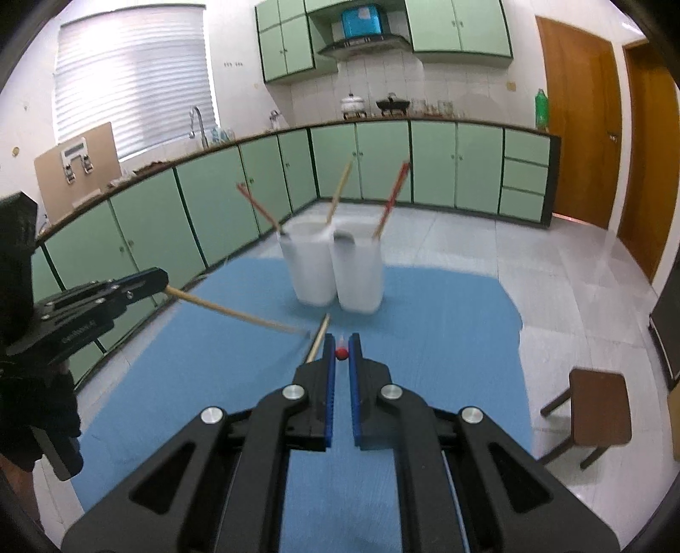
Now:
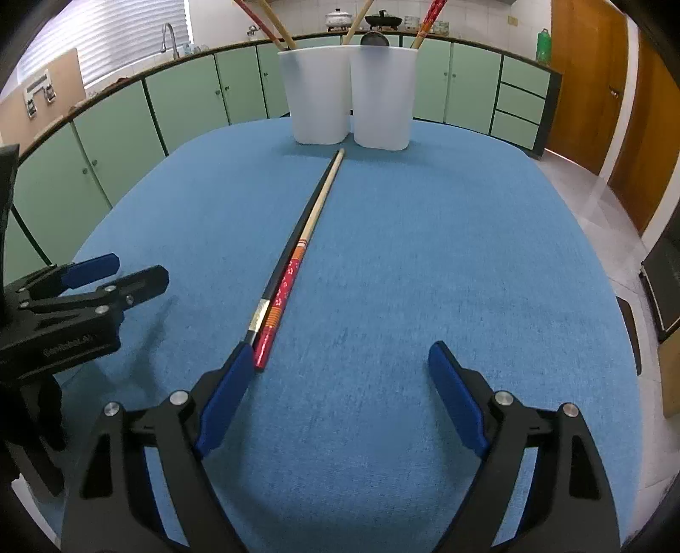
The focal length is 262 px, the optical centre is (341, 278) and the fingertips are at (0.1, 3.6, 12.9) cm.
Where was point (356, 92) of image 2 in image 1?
[336, 273]
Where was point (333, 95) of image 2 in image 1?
[320, 270]
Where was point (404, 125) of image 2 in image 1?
[374, 293]
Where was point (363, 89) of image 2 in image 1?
[340, 273]
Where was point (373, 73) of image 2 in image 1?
[347, 263]
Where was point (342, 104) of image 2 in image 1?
[328, 276]
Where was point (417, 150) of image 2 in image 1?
[388, 310]
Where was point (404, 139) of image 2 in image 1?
[375, 303]
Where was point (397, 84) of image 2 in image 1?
[362, 268]
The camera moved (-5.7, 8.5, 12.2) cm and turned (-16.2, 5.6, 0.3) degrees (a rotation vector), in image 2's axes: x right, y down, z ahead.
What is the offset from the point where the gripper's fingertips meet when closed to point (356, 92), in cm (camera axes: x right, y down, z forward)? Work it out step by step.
Same point in image 1: (336, 273)
Lens distortion: too large to triangulate
Depth by eye: about 22.2 cm
Right of the camera: about 1.6 cm
Down from the camera: about -19.4 cm
Offset = (right, down, depth) - fingertips = (1.6, -19.4, 22.2) - (0.1, 3.6, 12.9) = (1.5, -23.0, 9.3) cm
If I closed now, would that point be between the fingertips? no
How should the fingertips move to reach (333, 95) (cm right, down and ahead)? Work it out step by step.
Same point in image 1: (320, 270)
Lens distortion: too large to triangulate
Depth by eye: about 23.1 cm
Right of the camera: about -0.8 cm
Down from the camera: about -19.7 cm
Offset = (right, down, depth) - fingertips = (-0.8, -19.7, 23.1) - (0.1, 3.6, 12.9) = (-0.9, -23.3, 10.2) cm
If I closed now, would that point be between the fingertips? no
